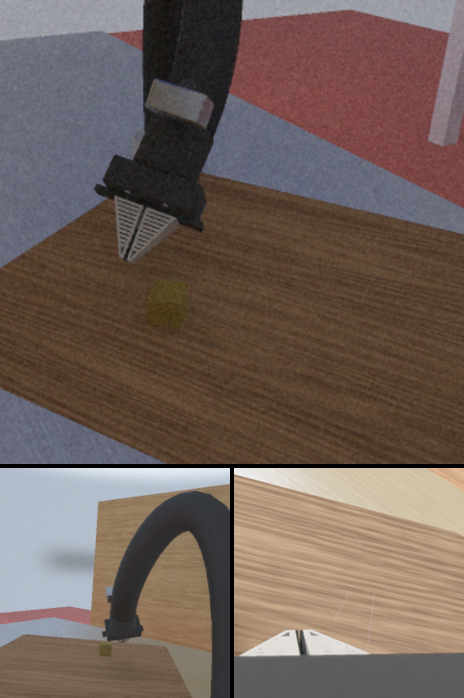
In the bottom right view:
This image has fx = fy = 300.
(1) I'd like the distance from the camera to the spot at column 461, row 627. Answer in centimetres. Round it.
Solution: Looks like 21 cm.
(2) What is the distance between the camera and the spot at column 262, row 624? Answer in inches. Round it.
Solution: Maybe 6 in.
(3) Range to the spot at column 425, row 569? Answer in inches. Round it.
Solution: The depth is 9 in.
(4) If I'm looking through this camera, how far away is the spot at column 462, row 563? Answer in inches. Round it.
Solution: About 9 in.
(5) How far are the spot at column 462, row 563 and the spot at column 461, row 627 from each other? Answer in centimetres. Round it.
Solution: Straight line: 5 cm.
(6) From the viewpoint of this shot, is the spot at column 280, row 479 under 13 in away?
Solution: Yes.
